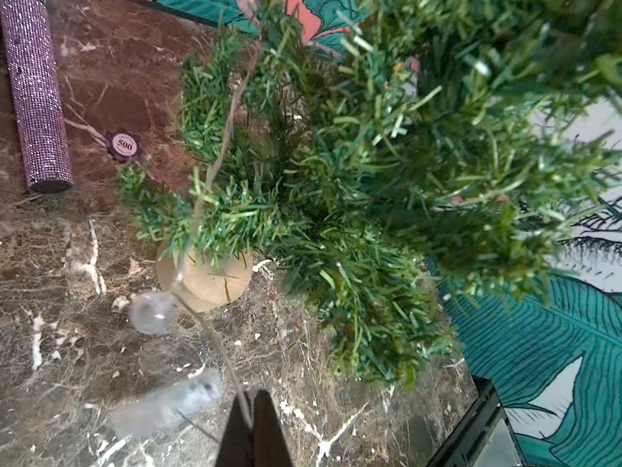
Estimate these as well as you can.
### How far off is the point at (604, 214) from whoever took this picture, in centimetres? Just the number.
61.4

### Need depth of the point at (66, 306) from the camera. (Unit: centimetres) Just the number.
25.0

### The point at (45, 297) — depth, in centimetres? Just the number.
24.0

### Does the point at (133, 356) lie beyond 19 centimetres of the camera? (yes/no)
yes

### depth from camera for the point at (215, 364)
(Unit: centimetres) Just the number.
33.3

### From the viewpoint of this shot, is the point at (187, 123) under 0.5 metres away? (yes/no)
yes

